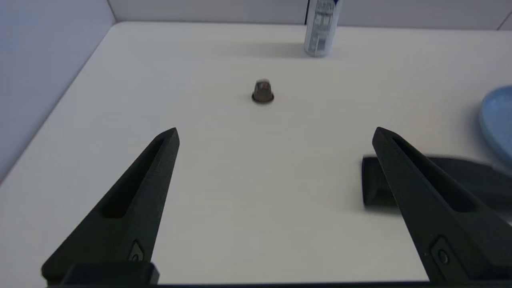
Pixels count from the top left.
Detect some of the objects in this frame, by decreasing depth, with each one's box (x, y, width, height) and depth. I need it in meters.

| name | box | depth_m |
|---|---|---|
| white can | [304, 0, 39, 57] | 0.417 |
| black plastic object | [362, 156, 150, 56] | 0.274 |
| black plastic object | [42, 128, 137, 157] | 0.069 |
| black plastic object | [372, 127, 140, 156] | 0.069 |

